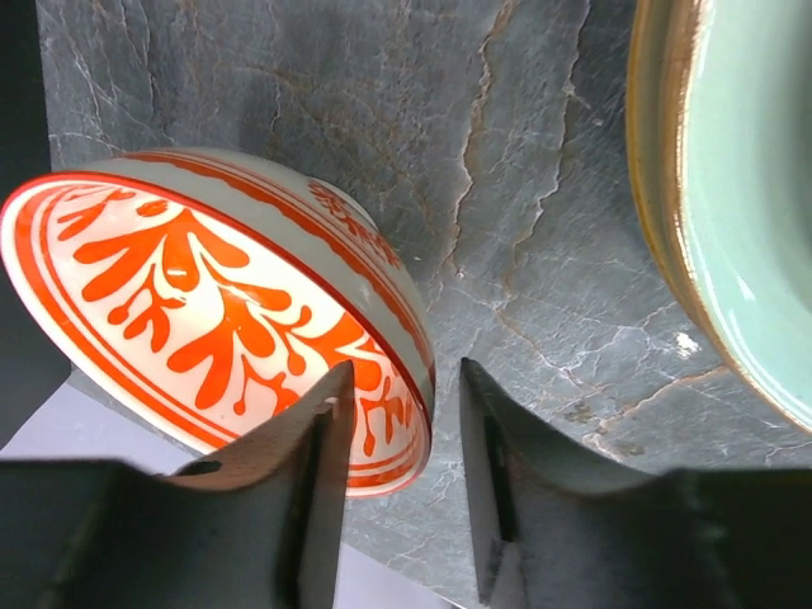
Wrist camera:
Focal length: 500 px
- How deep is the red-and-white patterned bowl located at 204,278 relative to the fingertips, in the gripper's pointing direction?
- 0.031 meters
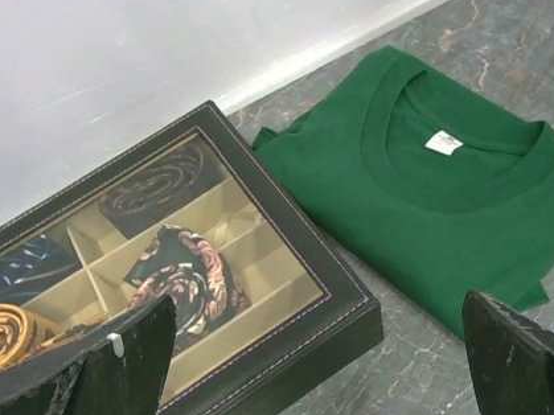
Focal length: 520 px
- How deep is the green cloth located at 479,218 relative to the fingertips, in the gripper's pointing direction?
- 0.204 meters
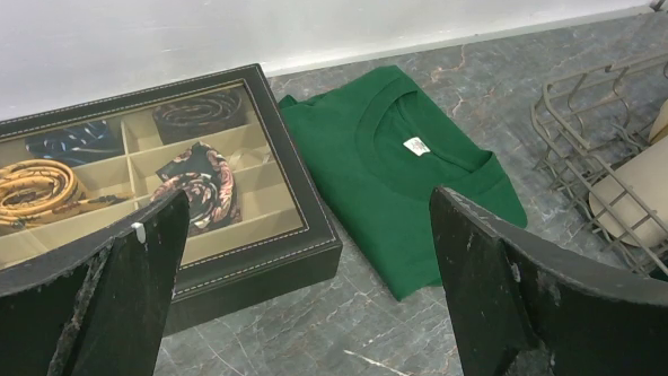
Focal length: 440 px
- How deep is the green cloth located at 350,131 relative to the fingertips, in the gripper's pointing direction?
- 0.274 meters
